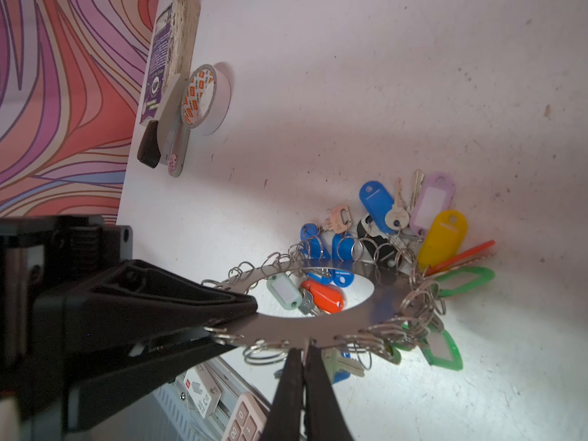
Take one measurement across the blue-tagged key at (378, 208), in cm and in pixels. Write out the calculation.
Real size ≈ 2.3 cm
Opposite edges: (369, 214), (393, 199)
Size in the image = √((393 - 369)² + (214 - 199)²) = 28 px
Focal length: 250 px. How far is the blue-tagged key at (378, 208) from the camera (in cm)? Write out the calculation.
Depth = focal length · real size / size in the image = 250 · 2.3 / 28 = 20.5 cm
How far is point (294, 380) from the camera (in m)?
0.07
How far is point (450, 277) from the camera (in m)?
0.18
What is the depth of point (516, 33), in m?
0.17
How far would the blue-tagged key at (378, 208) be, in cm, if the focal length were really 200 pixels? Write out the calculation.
Depth = focal length · real size / size in the image = 200 · 2.3 / 28 = 16.4 cm
